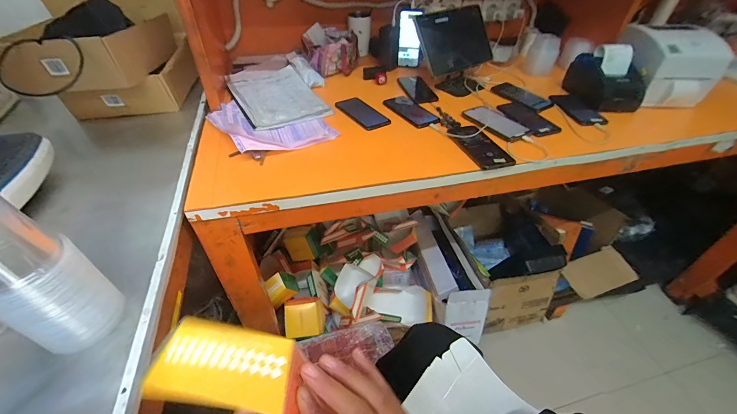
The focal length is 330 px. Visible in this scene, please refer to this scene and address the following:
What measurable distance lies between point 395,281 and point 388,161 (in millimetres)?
612

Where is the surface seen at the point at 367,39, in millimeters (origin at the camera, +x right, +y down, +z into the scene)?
(-3, -598, 1163)

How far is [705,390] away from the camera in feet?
3.576

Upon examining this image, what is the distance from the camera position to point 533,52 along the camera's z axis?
105.5cm

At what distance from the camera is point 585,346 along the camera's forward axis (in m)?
1.264

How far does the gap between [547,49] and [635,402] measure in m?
1.260

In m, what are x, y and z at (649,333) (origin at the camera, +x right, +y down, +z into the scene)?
(1.050, 0.474, 1.218)

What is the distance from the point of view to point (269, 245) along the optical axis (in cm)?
106.2

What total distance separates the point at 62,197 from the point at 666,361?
182.7 centimetres

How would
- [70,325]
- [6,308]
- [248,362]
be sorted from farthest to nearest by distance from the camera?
1. [70,325]
2. [6,308]
3. [248,362]

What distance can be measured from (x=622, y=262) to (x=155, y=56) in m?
1.459

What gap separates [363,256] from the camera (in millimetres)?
1067

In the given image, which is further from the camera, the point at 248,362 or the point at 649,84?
the point at 649,84

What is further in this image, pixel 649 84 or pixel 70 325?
pixel 649 84

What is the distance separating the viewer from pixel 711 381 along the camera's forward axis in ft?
3.579

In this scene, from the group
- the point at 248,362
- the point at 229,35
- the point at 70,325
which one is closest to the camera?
the point at 248,362

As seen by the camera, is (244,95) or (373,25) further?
(373,25)

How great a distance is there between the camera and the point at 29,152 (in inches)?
23.23

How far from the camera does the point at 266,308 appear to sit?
2.588ft

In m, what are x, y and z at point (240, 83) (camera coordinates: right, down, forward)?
(-0.371, -0.360, 0.948)

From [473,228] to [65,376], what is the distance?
1.190 m

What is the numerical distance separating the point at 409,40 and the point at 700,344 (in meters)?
1.470

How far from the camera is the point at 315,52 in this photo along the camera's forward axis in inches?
40.07
